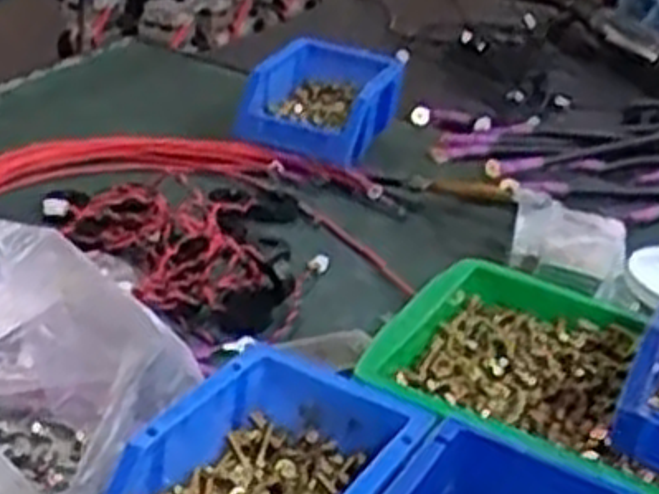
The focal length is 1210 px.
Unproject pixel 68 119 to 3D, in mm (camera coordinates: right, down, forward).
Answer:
(-241, -117, 1102)

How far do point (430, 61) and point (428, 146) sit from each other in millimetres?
279

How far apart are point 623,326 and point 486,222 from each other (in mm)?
281

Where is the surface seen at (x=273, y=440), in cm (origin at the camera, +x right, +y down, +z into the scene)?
(-3.0, 10.2, 63.3)

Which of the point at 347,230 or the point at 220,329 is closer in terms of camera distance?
the point at 220,329

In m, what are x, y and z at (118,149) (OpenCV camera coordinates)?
(-0.179, -0.083, 1.015)

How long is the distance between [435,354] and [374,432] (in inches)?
4.09

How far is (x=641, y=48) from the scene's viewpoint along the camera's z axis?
1.48 metres

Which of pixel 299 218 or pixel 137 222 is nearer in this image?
pixel 137 222

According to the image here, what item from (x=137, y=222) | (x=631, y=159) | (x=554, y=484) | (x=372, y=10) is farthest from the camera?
(x=372, y=10)

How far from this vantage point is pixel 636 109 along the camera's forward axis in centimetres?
136.6

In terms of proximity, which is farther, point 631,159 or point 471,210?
point 631,159

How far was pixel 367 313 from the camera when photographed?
86.7 centimetres

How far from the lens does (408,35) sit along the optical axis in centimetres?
145.2

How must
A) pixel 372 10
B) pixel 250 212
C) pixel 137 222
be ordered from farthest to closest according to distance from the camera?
pixel 372 10, pixel 250 212, pixel 137 222

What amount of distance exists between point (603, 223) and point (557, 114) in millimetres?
443

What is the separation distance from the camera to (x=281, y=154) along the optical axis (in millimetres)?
1034

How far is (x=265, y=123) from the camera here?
1057 millimetres

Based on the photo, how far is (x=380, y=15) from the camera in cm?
154.8

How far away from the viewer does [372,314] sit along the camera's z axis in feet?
2.84

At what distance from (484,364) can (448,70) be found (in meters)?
0.73

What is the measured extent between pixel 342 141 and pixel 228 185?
0.13 metres

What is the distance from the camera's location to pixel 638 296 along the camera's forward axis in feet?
3.02
